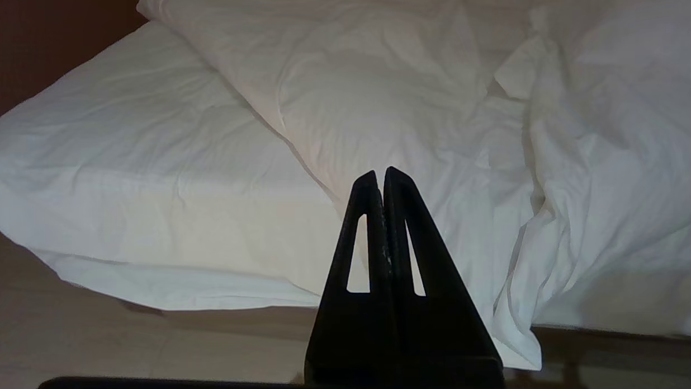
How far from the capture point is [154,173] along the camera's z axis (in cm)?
51.4

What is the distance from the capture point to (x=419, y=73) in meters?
0.56

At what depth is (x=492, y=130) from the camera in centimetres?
47.6

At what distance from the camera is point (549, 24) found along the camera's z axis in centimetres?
70.5

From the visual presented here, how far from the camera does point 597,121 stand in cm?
42.1

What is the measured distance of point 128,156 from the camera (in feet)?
1.74

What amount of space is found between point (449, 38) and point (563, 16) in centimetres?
22.3

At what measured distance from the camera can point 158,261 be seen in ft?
2.02

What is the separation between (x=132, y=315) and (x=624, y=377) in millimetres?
1151

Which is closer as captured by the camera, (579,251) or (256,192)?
(579,251)

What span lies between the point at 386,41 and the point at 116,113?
17.52 inches

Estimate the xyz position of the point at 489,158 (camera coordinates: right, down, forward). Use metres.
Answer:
(0.172, -0.043, 0.435)

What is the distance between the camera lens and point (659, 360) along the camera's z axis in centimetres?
75.9

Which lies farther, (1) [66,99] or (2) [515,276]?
(1) [66,99]

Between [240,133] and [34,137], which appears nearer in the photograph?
[240,133]

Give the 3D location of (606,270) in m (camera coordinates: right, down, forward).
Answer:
(0.346, 0.101, 0.477)

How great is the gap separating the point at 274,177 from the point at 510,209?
11.52 inches
